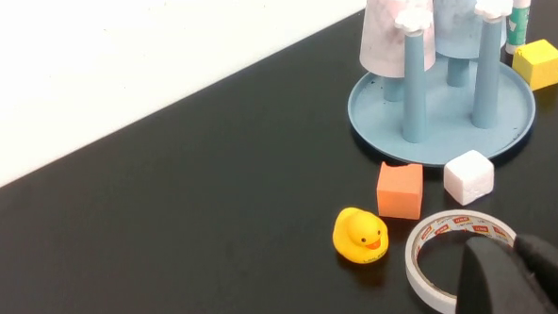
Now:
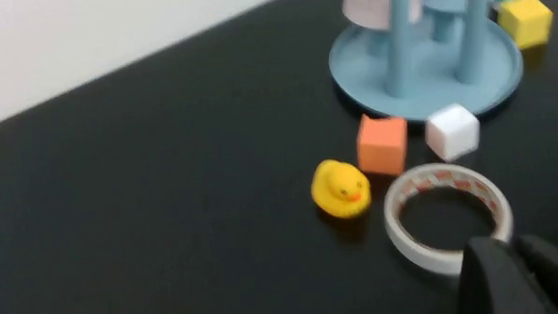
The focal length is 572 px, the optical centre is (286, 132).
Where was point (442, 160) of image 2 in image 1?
[460, 205]
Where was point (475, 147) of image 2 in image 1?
[491, 190]
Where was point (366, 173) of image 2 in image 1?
[385, 219]
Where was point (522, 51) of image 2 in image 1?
[535, 93]
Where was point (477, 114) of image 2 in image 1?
[492, 158]
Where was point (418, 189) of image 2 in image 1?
[437, 234]
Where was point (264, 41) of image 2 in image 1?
[284, 87]
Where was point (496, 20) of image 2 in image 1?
[510, 63]
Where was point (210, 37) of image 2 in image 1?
[233, 84]
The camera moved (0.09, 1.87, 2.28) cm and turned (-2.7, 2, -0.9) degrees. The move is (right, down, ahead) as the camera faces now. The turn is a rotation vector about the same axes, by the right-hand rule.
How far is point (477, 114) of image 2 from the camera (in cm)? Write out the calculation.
In image 1: (492, 158)
Lens distortion: small
Without the rotation = (492, 158) rotated by (2.7, -2, 0.9) degrees = (469, 134)
Parallax in y = 134 - 114 = 20 px
Pixels from centre = 134 - 132 = 2 px
Depth = (focal length * move down - pixels from centre * move ahead) / parallax = (572 * 1.87 - 2 * 2.28) / 20 = (1069.64 - 4.56) / 20 = 1065.08 / 20 = 53.3 cm
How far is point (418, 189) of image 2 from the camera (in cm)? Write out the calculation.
In image 1: (437, 234)
Lens distortion: small
Without the rotation = (437, 234) rotated by (2.7, -2, 0.9) degrees = (413, 208)
Parallax in y = 208 - 189 = 19 px
Pixels from centre = 208 - 132 = 76 px
Depth = (focal length * move down - pixels from centre * move ahead) / parallax = (572 * 1.87 - 76 * 2.28) / 19 = (1069.64 - 173.28) / 19 = 896.36 / 19 = 47.2 cm
